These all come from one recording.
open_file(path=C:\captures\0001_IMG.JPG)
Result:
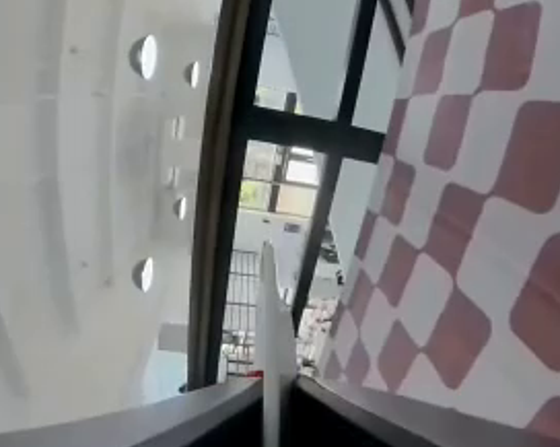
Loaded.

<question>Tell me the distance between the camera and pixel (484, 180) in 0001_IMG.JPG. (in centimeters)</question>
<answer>Roughly 25.3 cm.</answer>
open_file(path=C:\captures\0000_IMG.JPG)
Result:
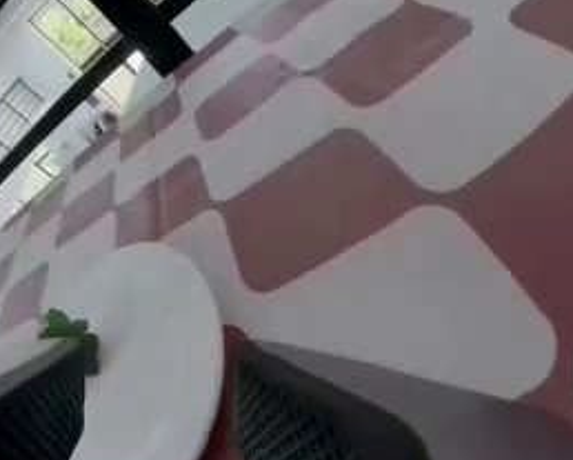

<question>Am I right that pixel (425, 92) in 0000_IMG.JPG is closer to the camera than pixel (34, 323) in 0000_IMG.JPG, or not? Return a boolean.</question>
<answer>True</answer>
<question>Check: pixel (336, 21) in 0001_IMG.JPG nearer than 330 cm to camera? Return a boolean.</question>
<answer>True</answer>
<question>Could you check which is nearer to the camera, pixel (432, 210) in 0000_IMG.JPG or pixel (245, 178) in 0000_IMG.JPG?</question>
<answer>Pixel (432, 210) in 0000_IMG.JPG is closer to the camera.</answer>
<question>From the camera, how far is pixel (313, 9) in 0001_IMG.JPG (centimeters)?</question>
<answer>Close to 167.5 cm.</answer>
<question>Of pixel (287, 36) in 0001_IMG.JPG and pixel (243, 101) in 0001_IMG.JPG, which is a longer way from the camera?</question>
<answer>Pixel (287, 36) in 0001_IMG.JPG lies farther out.</answer>
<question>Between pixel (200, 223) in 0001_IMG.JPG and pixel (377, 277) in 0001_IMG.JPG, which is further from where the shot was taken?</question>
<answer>My answer is pixel (200, 223) in 0001_IMG.JPG.</answer>
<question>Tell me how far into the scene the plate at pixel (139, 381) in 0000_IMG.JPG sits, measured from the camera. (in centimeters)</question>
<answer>The plate at pixel (139, 381) in 0000_IMG.JPG sits about 14.1 cm away.</answer>
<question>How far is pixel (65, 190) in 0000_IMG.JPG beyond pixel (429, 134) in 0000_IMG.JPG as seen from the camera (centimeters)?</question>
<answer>Estimated 18.2 cm.</answer>
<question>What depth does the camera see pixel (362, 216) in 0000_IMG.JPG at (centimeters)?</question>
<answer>14.3 cm or so.</answer>
